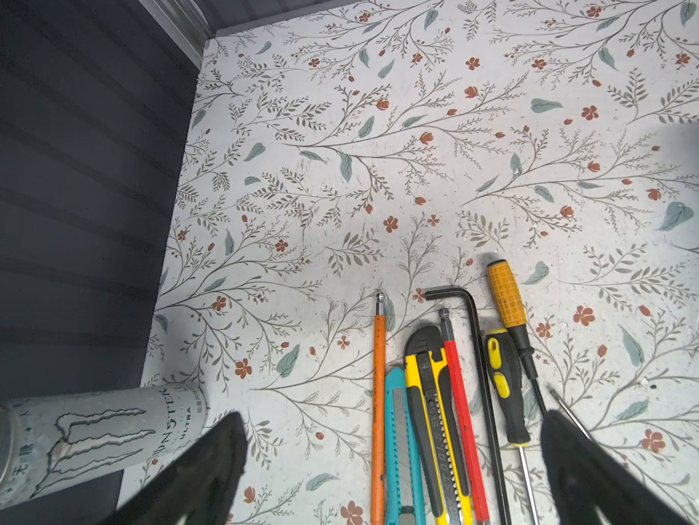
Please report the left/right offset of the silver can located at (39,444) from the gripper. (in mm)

Maybe 209 millimeters left.

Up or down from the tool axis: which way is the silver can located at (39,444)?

It's down.

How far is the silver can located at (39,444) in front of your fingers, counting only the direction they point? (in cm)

The silver can located at (39,444): 5.5 centimeters.

